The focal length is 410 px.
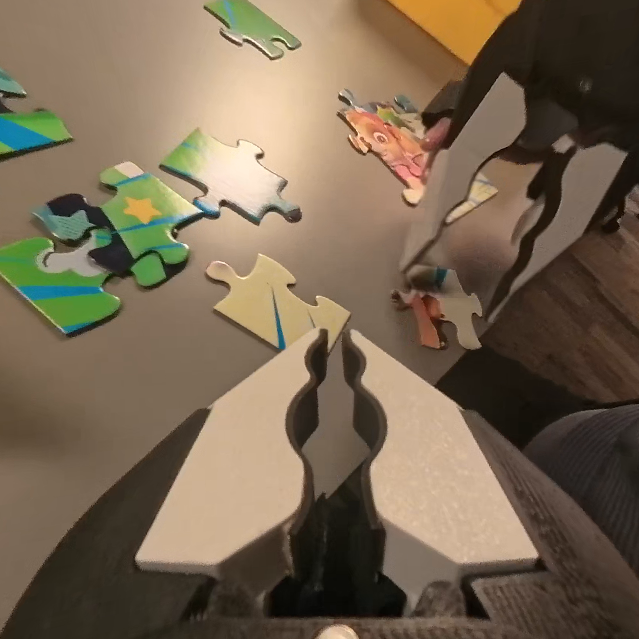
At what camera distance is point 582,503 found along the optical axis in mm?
211

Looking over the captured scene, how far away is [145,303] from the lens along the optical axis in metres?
0.186

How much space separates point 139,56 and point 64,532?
0.266 metres

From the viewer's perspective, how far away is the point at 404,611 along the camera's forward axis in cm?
14.4

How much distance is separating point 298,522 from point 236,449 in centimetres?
2.2

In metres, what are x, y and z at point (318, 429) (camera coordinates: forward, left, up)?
(0.180, 0.000, -0.052)

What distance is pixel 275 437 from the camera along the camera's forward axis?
85 mm

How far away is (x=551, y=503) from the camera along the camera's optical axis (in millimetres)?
67

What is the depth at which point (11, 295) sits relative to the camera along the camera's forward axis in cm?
16.8

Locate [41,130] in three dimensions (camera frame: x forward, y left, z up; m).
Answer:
(0.217, 0.131, 0.086)

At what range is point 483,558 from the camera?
0.191 ft

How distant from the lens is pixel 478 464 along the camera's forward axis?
7.7 centimetres

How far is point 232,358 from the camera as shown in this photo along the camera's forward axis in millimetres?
185

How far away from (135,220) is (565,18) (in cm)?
21.6

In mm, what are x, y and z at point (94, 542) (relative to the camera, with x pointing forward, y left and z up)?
(64, 36, -37)
